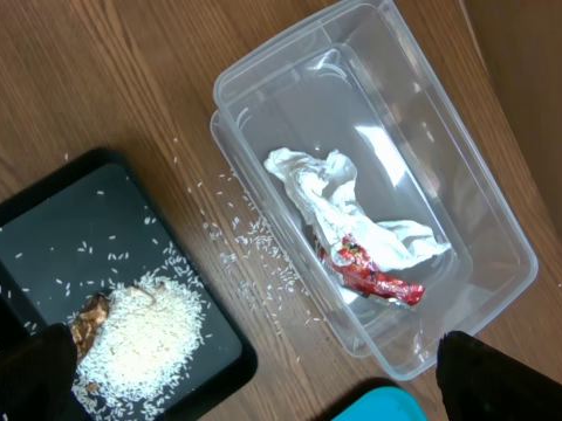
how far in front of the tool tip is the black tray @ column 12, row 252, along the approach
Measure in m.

Around 0.24 m forward.

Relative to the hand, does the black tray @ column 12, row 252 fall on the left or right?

Left!

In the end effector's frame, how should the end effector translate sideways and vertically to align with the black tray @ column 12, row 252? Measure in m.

Go 0.24 m left and 0.13 m down.

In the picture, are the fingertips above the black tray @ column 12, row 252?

No.

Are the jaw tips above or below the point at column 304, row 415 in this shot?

In the shot, the jaw tips are above the point at column 304, row 415.

